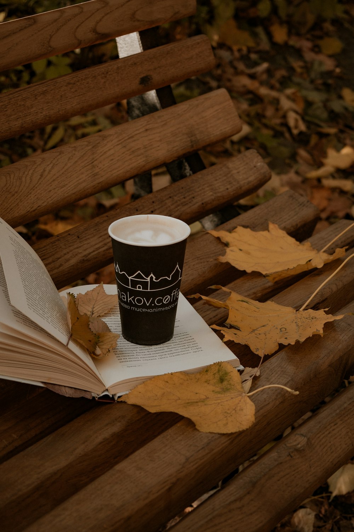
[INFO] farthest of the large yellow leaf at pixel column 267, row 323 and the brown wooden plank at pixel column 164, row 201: The brown wooden plank.
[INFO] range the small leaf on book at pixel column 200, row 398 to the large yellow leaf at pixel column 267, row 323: 0.138 meters.
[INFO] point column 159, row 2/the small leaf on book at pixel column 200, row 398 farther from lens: Point column 159, row 2.
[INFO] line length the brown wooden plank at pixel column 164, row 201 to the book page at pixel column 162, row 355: 0.330 meters.
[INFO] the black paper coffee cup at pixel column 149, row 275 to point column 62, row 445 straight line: 0.180 meters.
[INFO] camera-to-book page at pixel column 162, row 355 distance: 0.777 meters.
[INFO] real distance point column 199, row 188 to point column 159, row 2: 0.288 meters.
